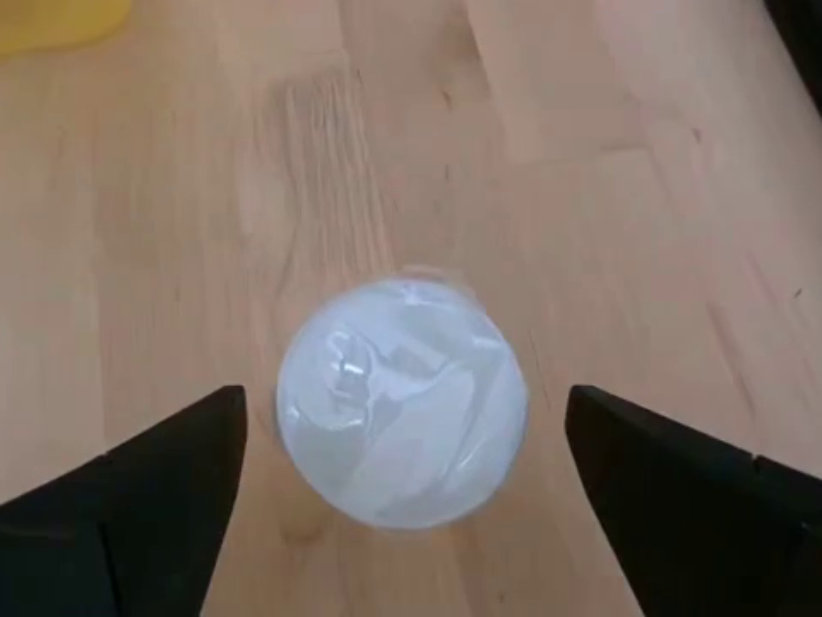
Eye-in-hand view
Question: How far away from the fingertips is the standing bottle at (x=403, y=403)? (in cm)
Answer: 1.0 cm

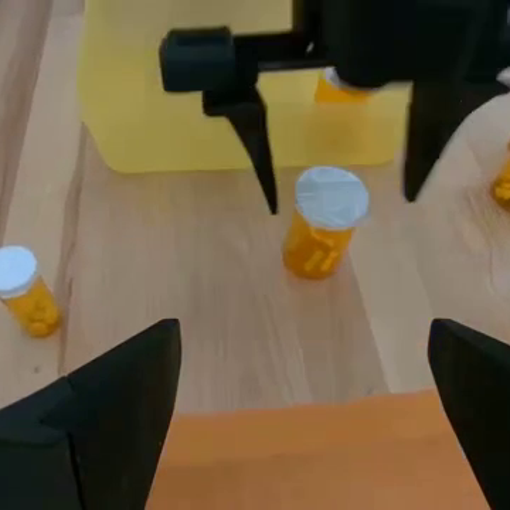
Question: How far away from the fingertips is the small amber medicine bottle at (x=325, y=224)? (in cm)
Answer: 15.4 cm

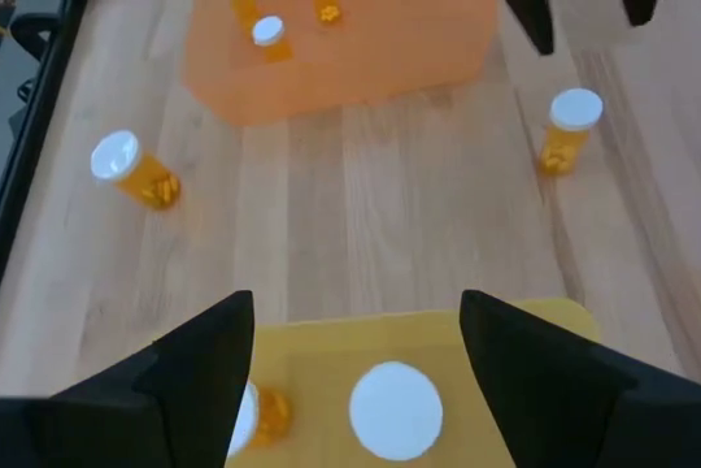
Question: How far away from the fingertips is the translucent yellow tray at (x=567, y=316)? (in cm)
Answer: 14.2 cm

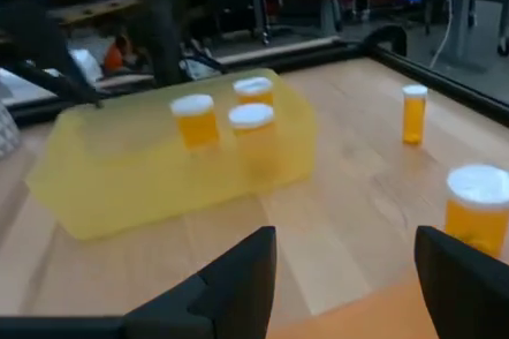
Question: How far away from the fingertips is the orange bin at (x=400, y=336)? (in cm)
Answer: 15.0 cm

